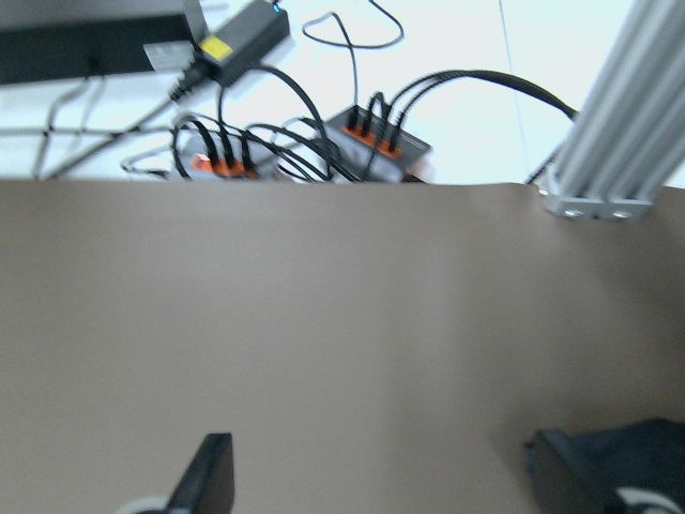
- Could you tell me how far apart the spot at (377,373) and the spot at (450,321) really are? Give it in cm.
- 5.8 centimeters.
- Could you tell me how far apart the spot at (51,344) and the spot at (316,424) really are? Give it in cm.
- 18.1 centimeters.
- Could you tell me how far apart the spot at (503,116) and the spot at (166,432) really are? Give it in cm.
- 43.8 centimeters.
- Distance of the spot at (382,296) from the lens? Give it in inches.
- 12.8 inches.
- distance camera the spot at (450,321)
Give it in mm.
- 319 millimeters.
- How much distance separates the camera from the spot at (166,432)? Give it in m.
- 0.298 meters.
